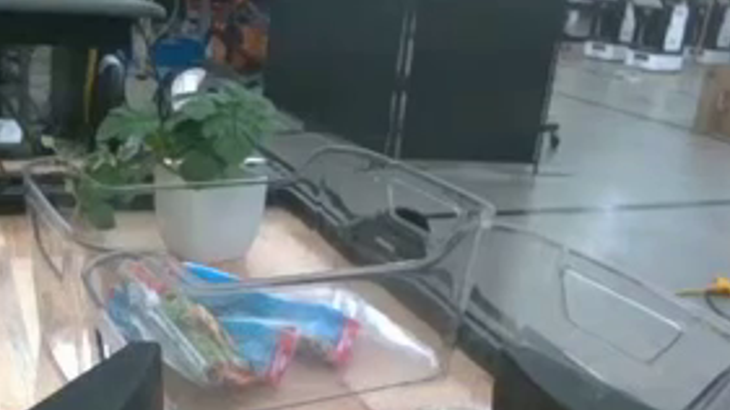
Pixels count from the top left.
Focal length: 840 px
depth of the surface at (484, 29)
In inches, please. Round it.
About 152 inches

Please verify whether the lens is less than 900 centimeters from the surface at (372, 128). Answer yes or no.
Yes

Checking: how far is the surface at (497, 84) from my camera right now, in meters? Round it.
About 3.98 meters

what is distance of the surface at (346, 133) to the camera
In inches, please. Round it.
About 164 inches

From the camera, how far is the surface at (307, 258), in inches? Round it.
About 27 inches

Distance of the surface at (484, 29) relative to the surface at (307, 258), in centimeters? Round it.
About 333 centimeters

